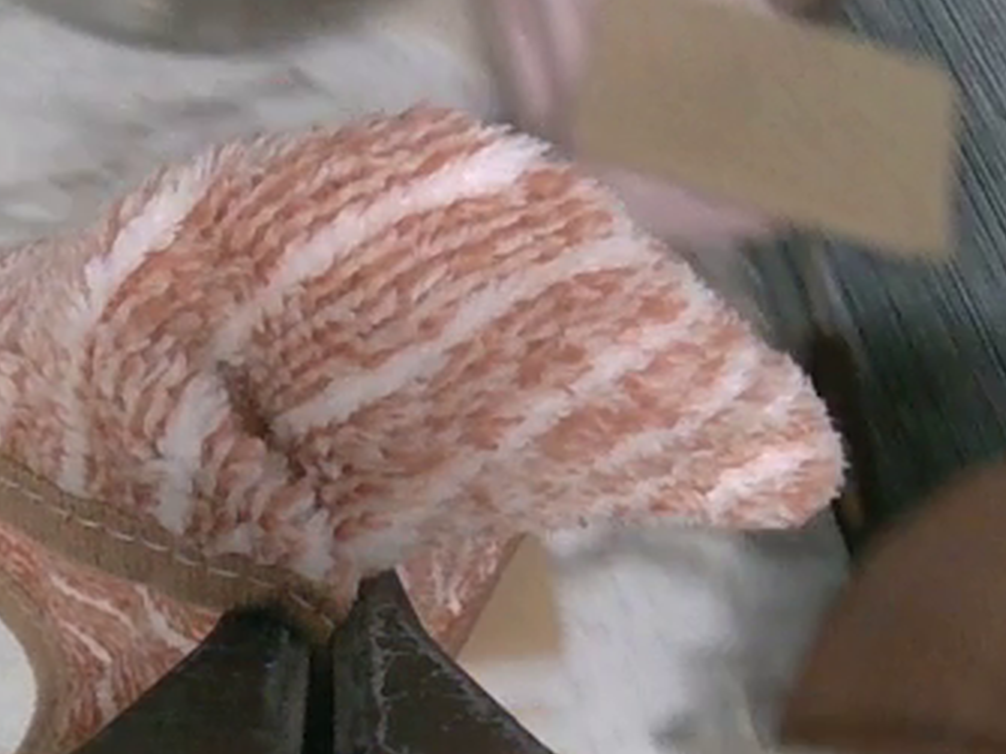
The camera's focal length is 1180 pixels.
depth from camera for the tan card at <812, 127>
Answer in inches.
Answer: 18.1 inches
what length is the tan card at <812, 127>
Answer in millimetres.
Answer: 148 millimetres
